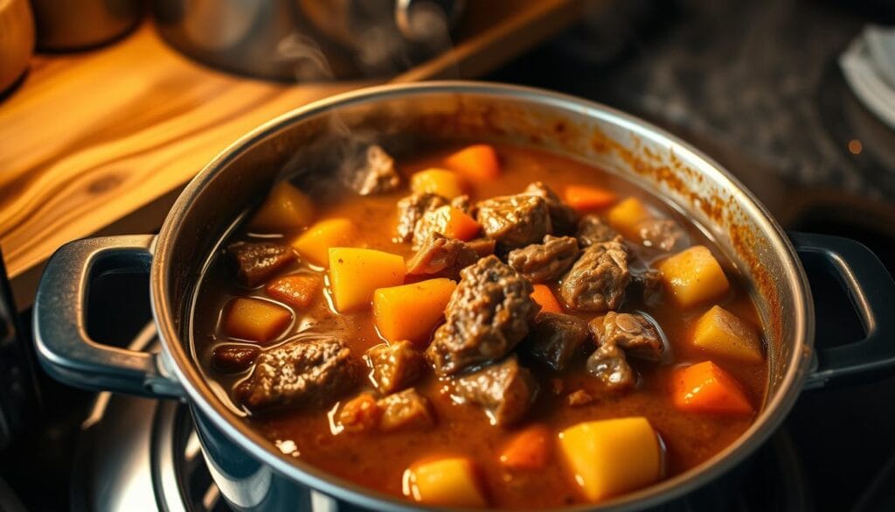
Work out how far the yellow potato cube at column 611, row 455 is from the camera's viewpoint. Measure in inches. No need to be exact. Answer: 17 inches from the camera.
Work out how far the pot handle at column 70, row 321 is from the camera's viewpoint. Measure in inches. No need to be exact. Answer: 17 inches from the camera.
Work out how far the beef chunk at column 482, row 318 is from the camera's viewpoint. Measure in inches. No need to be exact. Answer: 18 inches from the camera.
